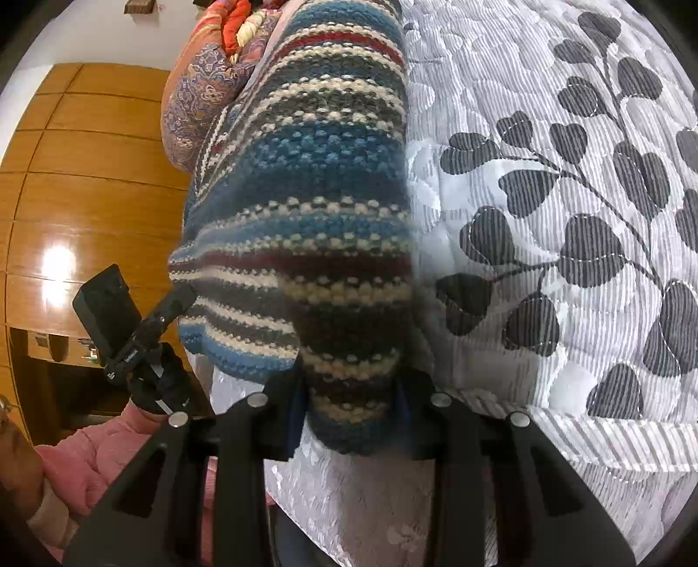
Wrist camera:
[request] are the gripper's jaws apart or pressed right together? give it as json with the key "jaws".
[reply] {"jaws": "apart"}
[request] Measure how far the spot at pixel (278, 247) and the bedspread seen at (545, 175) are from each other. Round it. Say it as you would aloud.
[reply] Ten centimetres
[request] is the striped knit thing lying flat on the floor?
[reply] no, it's up on the bed, with its end between the gripper's jaws.
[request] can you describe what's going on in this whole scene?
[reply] a black gripper is reaching down over a bed, with its jaws on either side of a striped knitted item. the bedding is pale with dark leaf shapes, and there's glossy wooden panelling off to the left. someone in pink is partly visible at the lower left, next to another black device.
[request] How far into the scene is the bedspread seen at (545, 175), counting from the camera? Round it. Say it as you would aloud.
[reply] Seven centimetres
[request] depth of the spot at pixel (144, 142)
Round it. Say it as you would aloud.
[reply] One hundred forty-three centimetres
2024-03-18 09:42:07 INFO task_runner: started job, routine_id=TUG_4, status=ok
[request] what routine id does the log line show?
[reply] it's TUG_4
